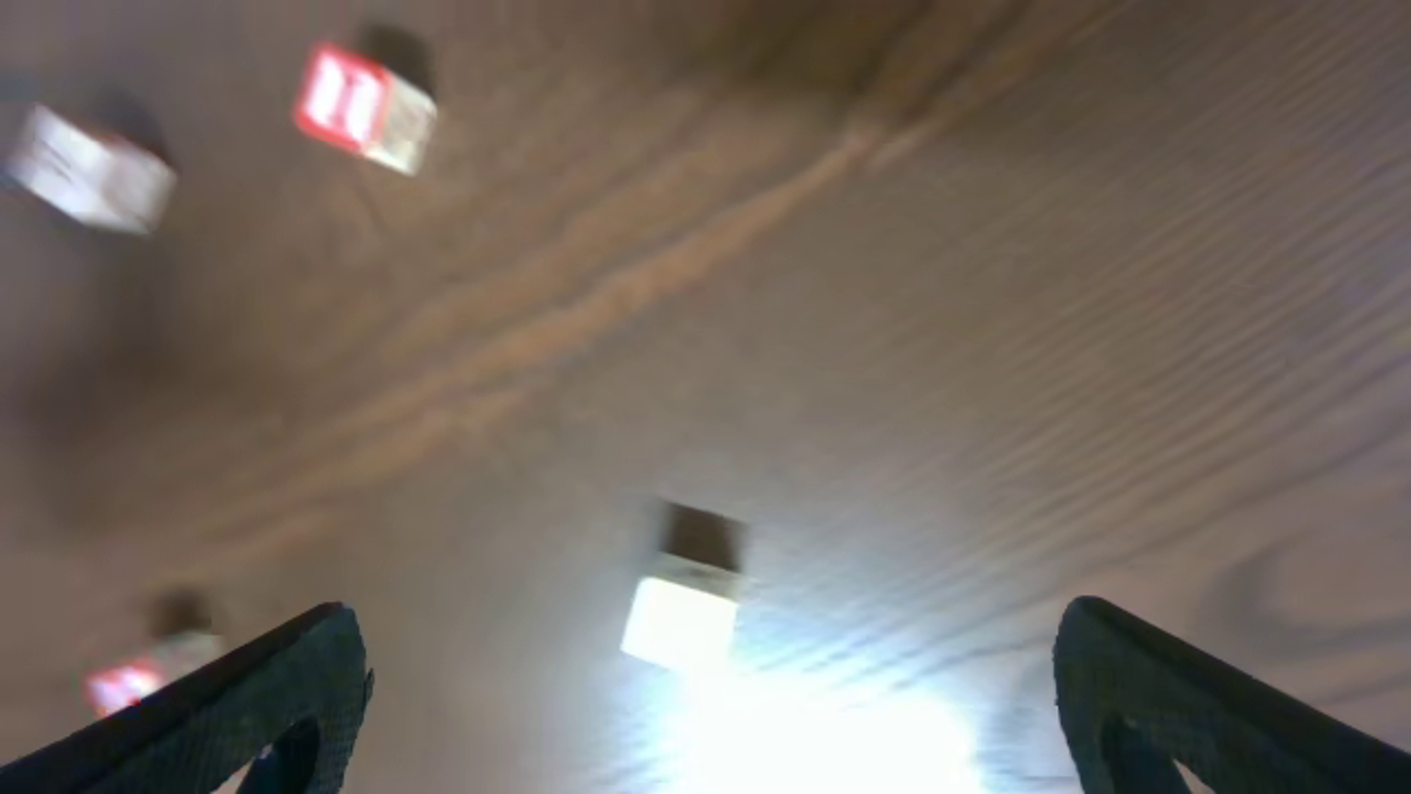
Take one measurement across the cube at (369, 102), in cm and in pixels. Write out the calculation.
Physical span ≈ 3.1 cm
Opposite edges: (350, 152), (383, 67)
Span in pixels = √((383 − 350)² + (152 − 67)²) = 91 px
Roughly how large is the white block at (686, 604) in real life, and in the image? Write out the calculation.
Physical span ≈ 3.7 cm
Opposite edges: (670, 669), (697, 562)
Span in pixels = √((697 − 670)² + (669 − 562)²) = 110 px
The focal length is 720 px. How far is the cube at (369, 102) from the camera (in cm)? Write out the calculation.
Depth = focal length × physical span ÷ span in pixels = 720 × 3.1 ÷ 91 = 24.5 cm
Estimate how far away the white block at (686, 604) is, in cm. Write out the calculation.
Depth = focal length × physical span ÷ span in pixels = 720 × 3.7 ÷ 110 = 24.2 cm
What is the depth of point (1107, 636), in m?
0.08
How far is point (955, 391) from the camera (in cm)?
25.3
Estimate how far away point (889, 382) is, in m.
0.26
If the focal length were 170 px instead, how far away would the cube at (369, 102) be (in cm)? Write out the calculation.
Depth = focal length × physical span ÷ span in pixels = 170 × 3.1 ÷ 91 = 5.8 cm
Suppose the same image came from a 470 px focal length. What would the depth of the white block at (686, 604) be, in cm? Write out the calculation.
Depth = focal length × physical span ÷ span in pixels = 470 × 3.7 ÷ 110 = 15.8 cm
